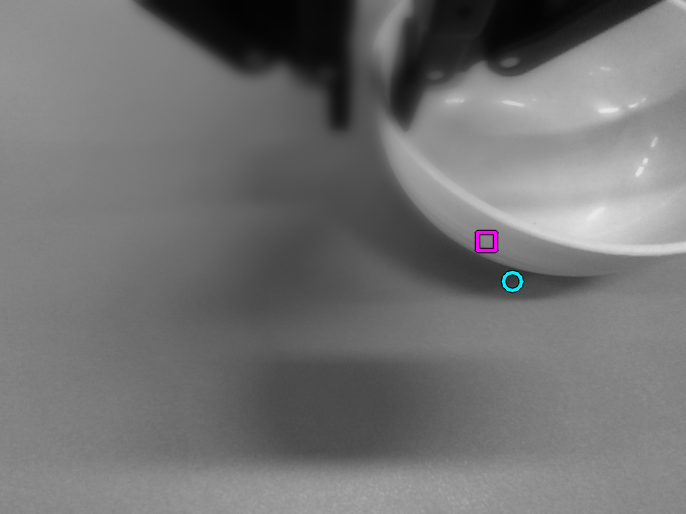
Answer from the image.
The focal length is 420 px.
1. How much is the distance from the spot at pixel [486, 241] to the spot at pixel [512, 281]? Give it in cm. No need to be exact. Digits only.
4
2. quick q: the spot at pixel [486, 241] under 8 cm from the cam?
No
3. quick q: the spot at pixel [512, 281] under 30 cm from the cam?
Yes
